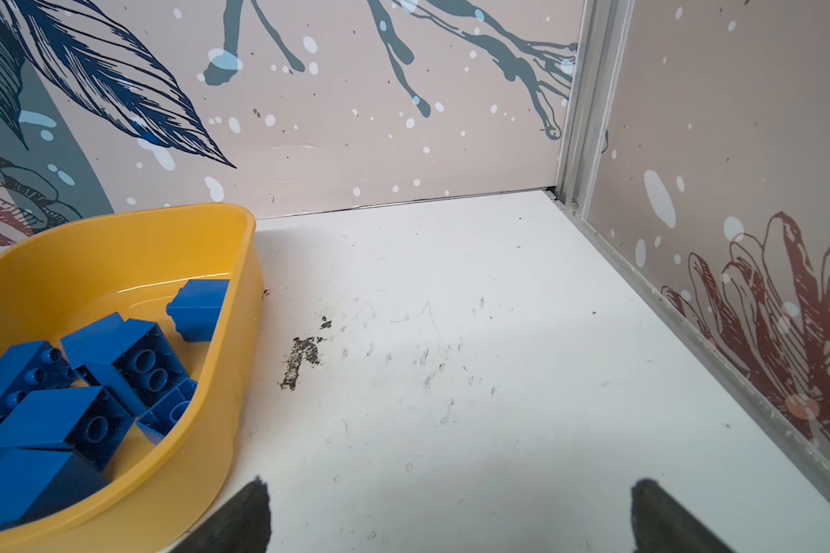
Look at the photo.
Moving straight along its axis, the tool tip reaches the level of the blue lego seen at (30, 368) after 11.8 cm.
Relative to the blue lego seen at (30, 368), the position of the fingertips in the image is lower.
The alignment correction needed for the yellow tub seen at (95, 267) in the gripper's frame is 28.5 cm to the left and 2.9 cm down.
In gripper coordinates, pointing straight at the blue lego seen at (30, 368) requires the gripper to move down.
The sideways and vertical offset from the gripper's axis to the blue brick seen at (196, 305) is 17.7 cm to the left and 3.7 cm down.
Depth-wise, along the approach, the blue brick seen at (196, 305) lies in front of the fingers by 16.3 cm.
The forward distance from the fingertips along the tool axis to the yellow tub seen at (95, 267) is 21.0 cm.
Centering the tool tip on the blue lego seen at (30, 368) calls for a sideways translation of 25.5 cm to the left.
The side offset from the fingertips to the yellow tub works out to 28.5 cm to the left.
